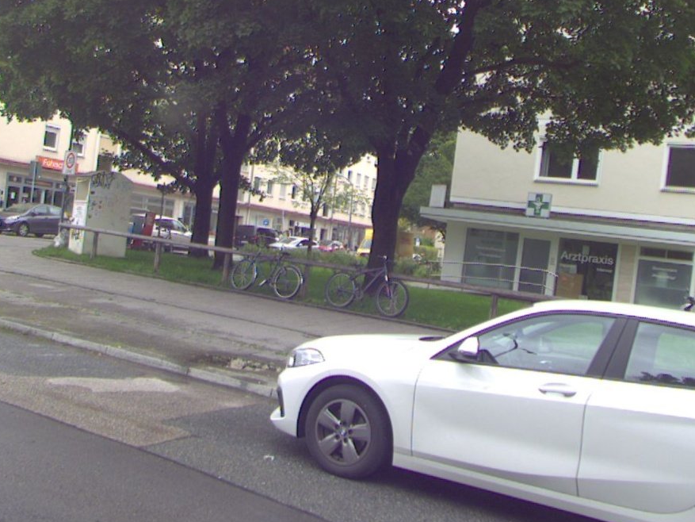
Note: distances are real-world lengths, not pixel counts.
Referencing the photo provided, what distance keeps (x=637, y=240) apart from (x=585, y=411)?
924 inches

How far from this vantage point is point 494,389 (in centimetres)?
505

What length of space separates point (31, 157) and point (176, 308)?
3157 centimetres

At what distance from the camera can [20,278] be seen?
14.1 metres

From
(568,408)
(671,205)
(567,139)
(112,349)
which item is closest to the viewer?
(568,408)

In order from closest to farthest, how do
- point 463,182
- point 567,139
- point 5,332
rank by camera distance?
1. point 5,332
2. point 567,139
3. point 463,182

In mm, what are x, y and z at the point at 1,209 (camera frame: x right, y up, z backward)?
(-17710, 2569, -38947)

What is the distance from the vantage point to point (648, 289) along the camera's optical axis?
1048 inches

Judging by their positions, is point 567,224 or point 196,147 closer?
point 196,147

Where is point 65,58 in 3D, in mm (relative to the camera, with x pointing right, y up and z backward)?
(-6015, 4147, -16203)

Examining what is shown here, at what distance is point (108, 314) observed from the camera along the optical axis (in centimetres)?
1144

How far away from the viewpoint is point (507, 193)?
28.7 meters

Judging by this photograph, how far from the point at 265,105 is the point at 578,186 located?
17.0 metres

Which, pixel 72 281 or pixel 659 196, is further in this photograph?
pixel 659 196

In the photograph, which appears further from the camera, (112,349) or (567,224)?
(567,224)

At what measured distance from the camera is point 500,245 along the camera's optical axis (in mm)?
28696

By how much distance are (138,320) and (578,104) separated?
44.4 ft

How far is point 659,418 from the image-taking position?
463 centimetres

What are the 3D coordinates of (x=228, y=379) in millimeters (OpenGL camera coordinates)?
(-4659, -4416, -30230)

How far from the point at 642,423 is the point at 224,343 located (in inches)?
256

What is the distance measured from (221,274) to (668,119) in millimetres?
10403

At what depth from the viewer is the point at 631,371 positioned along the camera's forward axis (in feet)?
15.9

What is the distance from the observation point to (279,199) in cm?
6493
